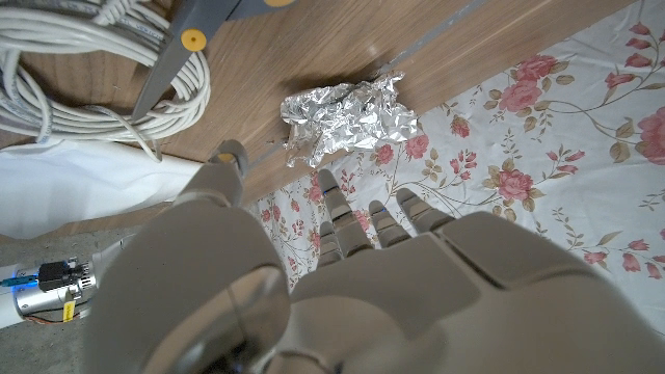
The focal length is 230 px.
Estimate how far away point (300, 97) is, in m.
0.292
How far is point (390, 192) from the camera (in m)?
0.634
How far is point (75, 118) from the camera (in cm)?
22.2
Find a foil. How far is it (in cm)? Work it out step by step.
Position in the image: (348, 116)
Opposite edges: (293, 134), (399, 103)
Size in the image = √((399 − 293)² + (134 − 103)²) = 110 px
Real size ≈ 16.0 cm
Depth = focal length × real size ÷ size in the image = 230 × 16.0 ÷ 110 = 33.5 cm
